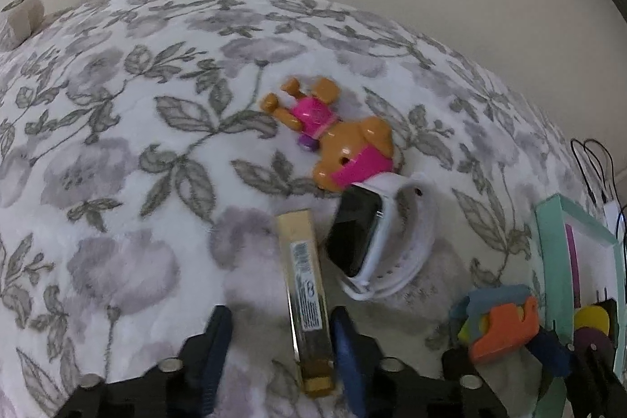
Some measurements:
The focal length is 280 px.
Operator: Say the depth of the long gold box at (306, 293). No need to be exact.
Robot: 11 cm
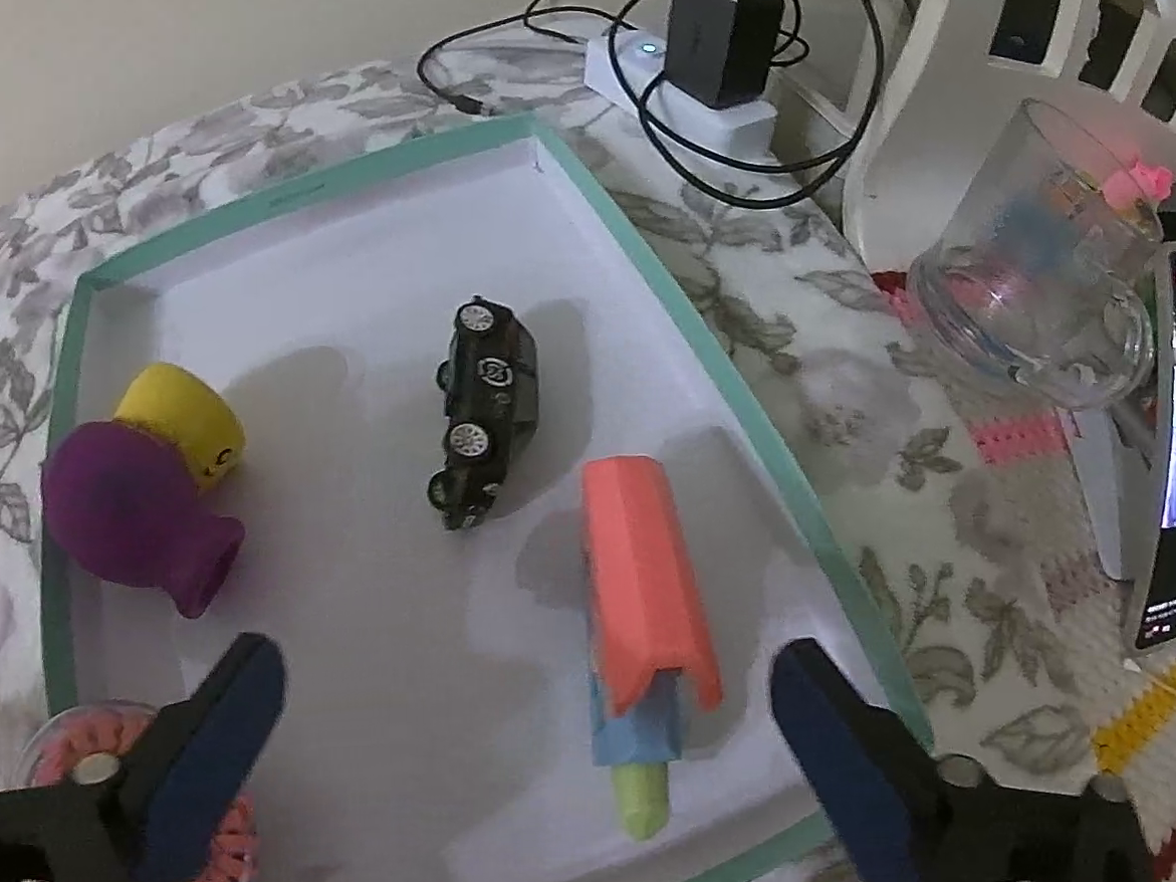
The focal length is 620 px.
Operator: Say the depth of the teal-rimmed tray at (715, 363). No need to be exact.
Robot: 18 cm
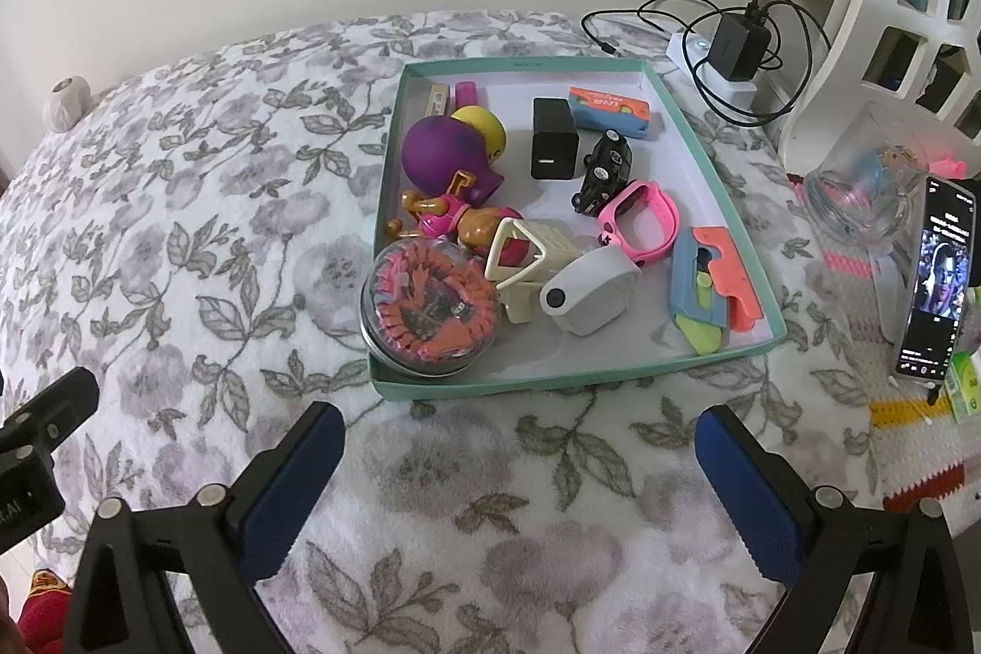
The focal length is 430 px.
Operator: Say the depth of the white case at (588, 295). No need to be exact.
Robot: 20 cm
